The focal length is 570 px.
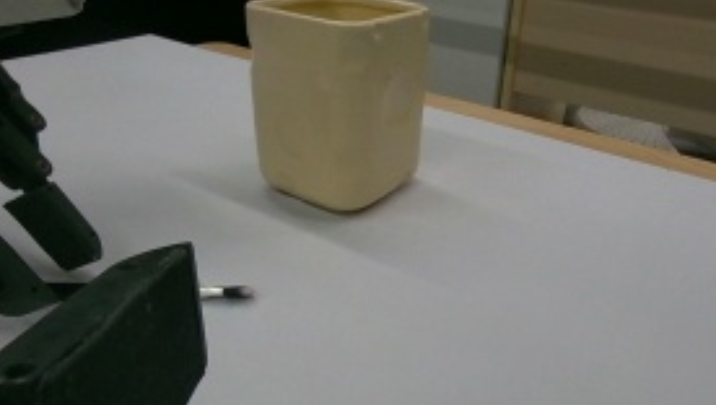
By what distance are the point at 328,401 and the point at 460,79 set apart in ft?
4.968

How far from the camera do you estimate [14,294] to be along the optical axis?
0.238 metres

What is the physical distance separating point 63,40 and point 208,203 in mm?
1488

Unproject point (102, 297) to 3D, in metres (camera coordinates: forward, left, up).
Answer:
(0.078, 0.034, -0.013)

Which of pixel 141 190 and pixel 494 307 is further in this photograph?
pixel 141 190

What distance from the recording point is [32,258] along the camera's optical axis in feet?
0.974

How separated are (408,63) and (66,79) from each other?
1.266 ft

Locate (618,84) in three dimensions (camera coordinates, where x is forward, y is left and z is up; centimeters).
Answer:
(139.1, -66.7, 30.2)

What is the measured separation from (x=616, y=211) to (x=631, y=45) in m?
1.184

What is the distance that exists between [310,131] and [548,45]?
1.324 metres

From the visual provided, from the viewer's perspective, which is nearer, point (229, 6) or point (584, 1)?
point (584, 1)

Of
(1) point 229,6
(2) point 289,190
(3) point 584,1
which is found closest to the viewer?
(2) point 289,190

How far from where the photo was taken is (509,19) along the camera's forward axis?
148.2cm

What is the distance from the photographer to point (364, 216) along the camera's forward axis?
0.333 m

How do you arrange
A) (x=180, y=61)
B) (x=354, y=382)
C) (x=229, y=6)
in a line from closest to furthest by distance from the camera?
(x=354, y=382), (x=180, y=61), (x=229, y=6)

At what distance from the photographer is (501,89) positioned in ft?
5.141

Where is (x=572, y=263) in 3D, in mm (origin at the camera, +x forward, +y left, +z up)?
(289, -114, -32)

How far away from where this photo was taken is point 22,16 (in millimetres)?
226

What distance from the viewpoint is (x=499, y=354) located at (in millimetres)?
230

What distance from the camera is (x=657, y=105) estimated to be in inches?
53.21

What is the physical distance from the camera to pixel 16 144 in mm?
260

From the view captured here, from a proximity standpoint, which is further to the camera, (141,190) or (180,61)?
(180,61)

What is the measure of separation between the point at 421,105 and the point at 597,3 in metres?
1.227
